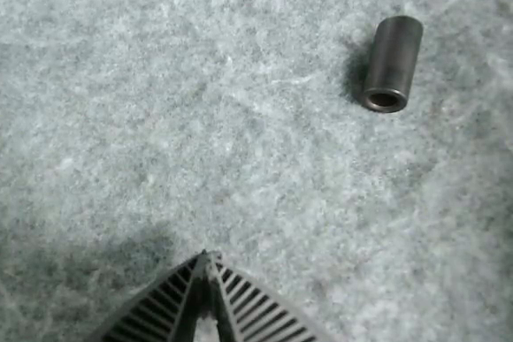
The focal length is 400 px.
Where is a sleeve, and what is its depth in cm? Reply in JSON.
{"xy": [389, 64], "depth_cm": 15.1}
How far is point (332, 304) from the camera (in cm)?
14.6
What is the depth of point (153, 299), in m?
0.101
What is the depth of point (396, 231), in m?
0.151
